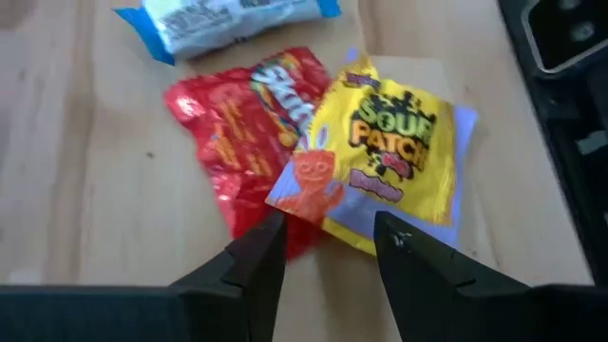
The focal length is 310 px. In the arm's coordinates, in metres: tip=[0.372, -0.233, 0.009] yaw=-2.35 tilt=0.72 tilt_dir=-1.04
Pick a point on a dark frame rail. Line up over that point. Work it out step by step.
Dark frame rail: pixel (560, 113)
Going straight down, the gripper lands at: (333, 228)
Offset right in the picture ≈ 0.136 m
Offset up in the picture ≈ 0.068 m
Picture right, in the arm's axes = (cos(yaw), sin(yaw)) = (cos(-2.35), sin(-2.35)) = (-0.703, -0.711)
Picture up, in the arm's axes = (-sin(yaw), cos(yaw)) = (0.711, -0.703)
Move = offset right × picture right + offset up × picture up = 0.136 × (-0.703, -0.711) + 0.068 × (0.711, -0.703) = (-0.047, -0.145) m
New position = tip + move = (0.372, -0.233) + (-0.047, -0.145) = (0.325, -0.378) m
Distance to move = √((-0.047)² + (-0.145)²) = 0.152 m
Already lined up (within 0.02 m)? 0.152 ≥ 0.02, so no
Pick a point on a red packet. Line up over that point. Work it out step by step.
Red packet: pixel (237, 123)
Going straight down, the gripper lands at: (333, 228)
Offset right in the picture ≈ -0.037 m
Offset up in the picture ≈ 0.040 m
Picture right, in the arm's axes = (cos(yaw), sin(yaw)) = (cos(-2.35), sin(-2.35)) = (-0.703, -0.711)
Picture up, in the arm's axes = (-sin(yaw), cos(yaw)) = (0.711, -0.703)
Move = offset right × picture right + offset up × picture up = -0.037 × (-0.703, -0.711) + 0.040 × (0.711, -0.703) = (0.054, -0.002) m
New position = tip + move = (0.372, -0.233) + (0.054, -0.002) = (0.426, -0.235) m
Distance to move = √(0.054² + (-0.002)²) = 0.054 m
Already lined up (within 0.02 m)? 0.054 ≥ 0.02, so no
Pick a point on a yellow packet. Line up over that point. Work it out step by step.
Yellow packet: pixel (394, 151)
Going straight down, the gripper lands at: (333, 228)
Offset right in the picture ≈ 0.026 m
Offset up in the picture ≈ 0.031 m
Picture right, in the arm's axes = (cos(yaw), sin(yaw)) = (cos(-2.35), sin(-2.35)) = (-0.703, -0.711)
Picture up, in the arm's axes = (-sin(yaw), cos(yaw)) = (0.711, -0.703)
Move = offset right × picture right + offset up × picture up = 0.026 × (-0.703, -0.711) + 0.031 × (0.711, -0.703) = (0.004, -0.040) m
New position = tip + move = (0.372, -0.233) + (0.004, -0.040) = (0.376, -0.273) m
Distance to move = √(0.004² + (-0.040)²) = 0.040 m
Already lined up (within 0.02 m)? 0.040 ≥ 0.02, so no
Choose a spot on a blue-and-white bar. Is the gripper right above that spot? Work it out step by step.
Blue-and-white bar: pixel (228, 19)
Going straight down, the gripper lands at: (333, 228)
Offset right in the picture ≈ -0.044 m
Offset up in the picture ≈ 0.087 m
Picture right, in the arm's axes = (cos(yaw), sin(yaw)) = (cos(-2.35), sin(-2.35)) = (-0.703, -0.711)
Picture up, in the arm's axes = (-sin(yaw), cos(yaw)) = (0.711, -0.703)
Move = offset right × picture right + offset up × picture up = -0.044 × (-0.703, -0.711) + 0.087 × (0.711, -0.703) = (0.093, -0.030) m
New position = tip + move = (0.372, -0.233) + (0.093, -0.030) = (0.465, -0.263) m
Distance to move = √(0.093² + (-0.030)²) = 0.098 m
Lined up (within 0.02 m)? 0.098 ≥ 0.02, so no
